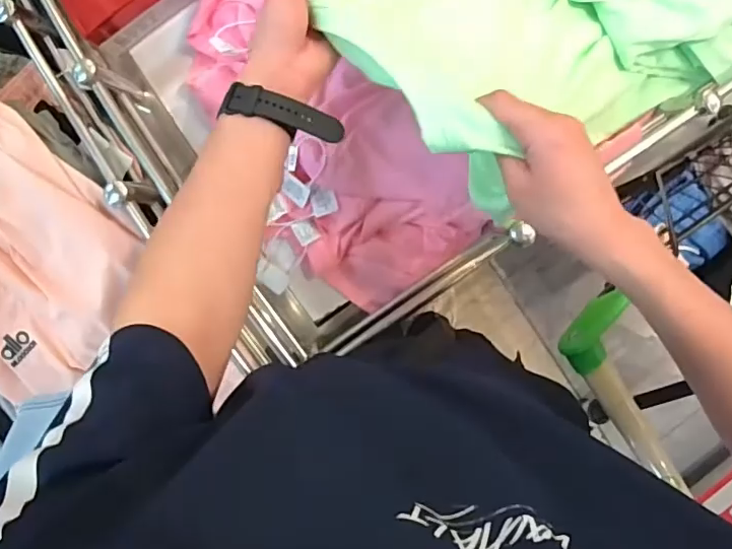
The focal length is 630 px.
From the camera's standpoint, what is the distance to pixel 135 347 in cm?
35.2

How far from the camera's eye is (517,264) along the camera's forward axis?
1.74m

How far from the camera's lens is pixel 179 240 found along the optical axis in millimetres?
386

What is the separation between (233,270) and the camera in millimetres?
405

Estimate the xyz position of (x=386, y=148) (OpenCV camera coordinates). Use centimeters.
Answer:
(2.0, -12.8, 62.9)

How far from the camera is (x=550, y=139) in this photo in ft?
1.23

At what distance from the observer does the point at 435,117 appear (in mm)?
406

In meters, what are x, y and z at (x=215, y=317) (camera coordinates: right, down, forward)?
(-0.095, 0.027, 0.386)

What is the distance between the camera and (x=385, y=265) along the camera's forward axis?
67.8 centimetres

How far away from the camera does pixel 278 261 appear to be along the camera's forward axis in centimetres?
69.3

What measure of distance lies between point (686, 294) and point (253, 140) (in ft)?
1.01

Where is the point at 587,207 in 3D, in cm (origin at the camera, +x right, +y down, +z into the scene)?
(13.9, -4.3, 37.4)

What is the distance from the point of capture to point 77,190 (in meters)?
0.55
